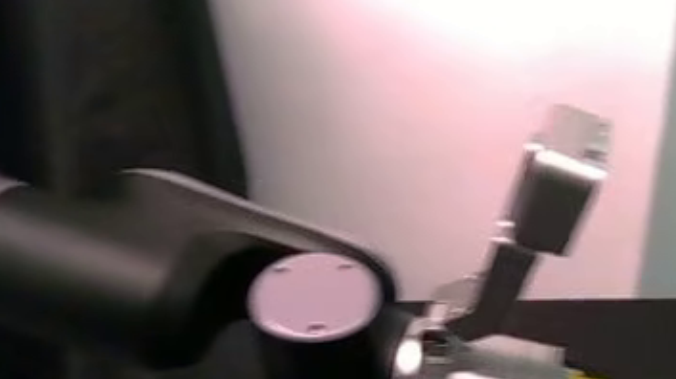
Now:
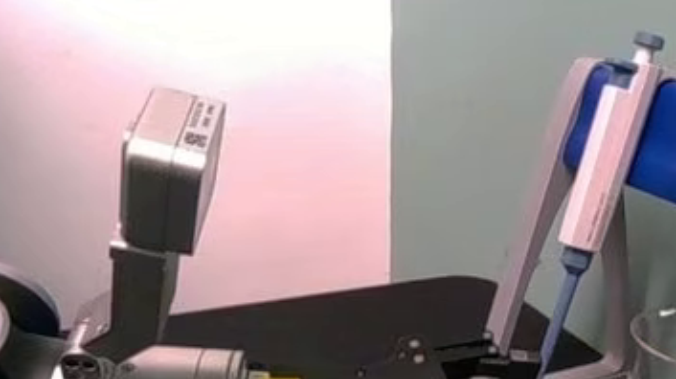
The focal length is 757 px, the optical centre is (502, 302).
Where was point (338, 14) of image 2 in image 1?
[626, 29]
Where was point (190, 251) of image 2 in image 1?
[559, 252]
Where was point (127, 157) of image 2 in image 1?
[533, 164]
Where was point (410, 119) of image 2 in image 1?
out of view
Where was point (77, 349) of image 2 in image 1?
[437, 326]
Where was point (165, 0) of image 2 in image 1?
[473, 10]
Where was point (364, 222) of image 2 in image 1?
[620, 233]
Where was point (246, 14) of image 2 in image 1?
[541, 25]
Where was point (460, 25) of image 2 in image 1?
out of view
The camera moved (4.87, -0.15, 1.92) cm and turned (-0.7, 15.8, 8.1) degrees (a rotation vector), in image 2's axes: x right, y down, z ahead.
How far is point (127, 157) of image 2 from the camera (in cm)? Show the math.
Match in image 1: (533, 164)
Lens distortion: small
Without the rotation = (533, 164) rotated by (0.7, -15.8, -8.1) degrees = (300, 162)
Parallax in x = 300 − 127 = 173 px
Pixels from centre = 300 − 502 = -202 px
Depth = (focal length × move right − pixels from centre × move ahead) ÷ parallax = (757 × 4.87 − (-202) × 1.92) ÷ 173 = (3686.59 − (-387.84)) ÷ 173 = 4074.43 ÷ 173 = 23.6 cm
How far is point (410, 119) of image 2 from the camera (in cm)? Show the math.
Match in image 1: out of view, so can't triangulate
Depth ≈ 101.9 cm
